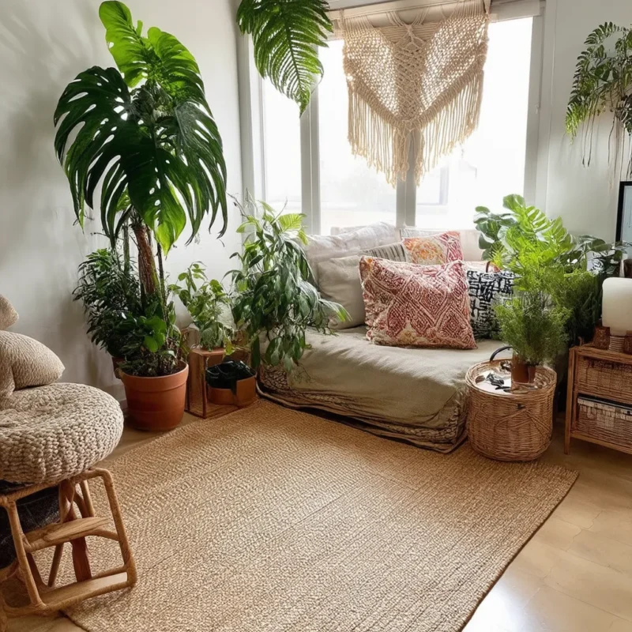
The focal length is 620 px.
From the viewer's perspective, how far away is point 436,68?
9.99ft

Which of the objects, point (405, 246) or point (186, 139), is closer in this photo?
point (186, 139)

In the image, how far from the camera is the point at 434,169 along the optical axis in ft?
10.6

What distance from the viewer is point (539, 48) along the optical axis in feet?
9.28

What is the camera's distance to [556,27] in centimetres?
275

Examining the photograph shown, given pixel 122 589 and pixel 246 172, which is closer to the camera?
pixel 122 589

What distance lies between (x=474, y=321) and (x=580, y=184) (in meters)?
0.77

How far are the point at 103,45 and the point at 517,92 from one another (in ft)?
6.27

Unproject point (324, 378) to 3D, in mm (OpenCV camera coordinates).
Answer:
(38, 291, 2887)

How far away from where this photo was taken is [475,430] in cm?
245

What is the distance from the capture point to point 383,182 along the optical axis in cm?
340

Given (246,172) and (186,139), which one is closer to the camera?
(186,139)

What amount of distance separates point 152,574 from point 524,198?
7.55ft

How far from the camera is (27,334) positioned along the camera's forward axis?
2.61m

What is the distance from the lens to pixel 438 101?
3080 millimetres

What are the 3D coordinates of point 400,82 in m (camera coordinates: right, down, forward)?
(0.43, -1.18, 3.14)

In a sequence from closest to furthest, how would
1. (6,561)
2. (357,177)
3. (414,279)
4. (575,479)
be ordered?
1. (6,561)
2. (575,479)
3. (414,279)
4. (357,177)

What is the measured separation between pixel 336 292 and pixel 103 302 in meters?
1.11

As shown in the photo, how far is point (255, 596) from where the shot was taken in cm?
170

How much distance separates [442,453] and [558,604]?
0.89 m

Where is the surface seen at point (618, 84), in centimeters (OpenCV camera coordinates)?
(123, -94, 254)

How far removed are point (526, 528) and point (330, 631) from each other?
2.51 ft

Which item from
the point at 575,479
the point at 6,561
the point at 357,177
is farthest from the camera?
the point at 357,177
